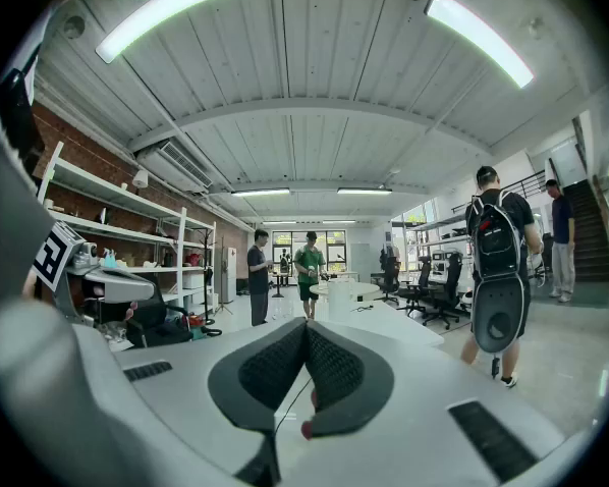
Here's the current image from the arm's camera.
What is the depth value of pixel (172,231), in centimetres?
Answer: 240 centimetres
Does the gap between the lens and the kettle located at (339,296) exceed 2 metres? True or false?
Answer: false
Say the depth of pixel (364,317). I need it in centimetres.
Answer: 88 centimetres
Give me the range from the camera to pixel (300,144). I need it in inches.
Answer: 79 inches
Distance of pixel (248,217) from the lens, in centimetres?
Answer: 474 centimetres
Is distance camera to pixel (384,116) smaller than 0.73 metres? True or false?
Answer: false
